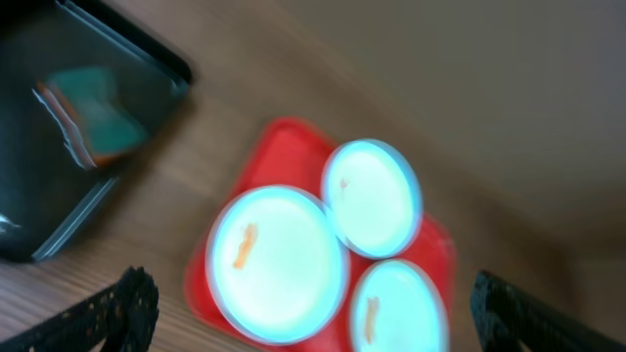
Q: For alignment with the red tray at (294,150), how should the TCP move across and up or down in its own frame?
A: Left: 28 millimetres, down: 102 millimetres
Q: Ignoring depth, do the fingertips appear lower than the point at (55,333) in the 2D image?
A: No
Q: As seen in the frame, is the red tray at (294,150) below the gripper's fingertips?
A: No
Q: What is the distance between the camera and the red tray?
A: Roughly 477 millimetres
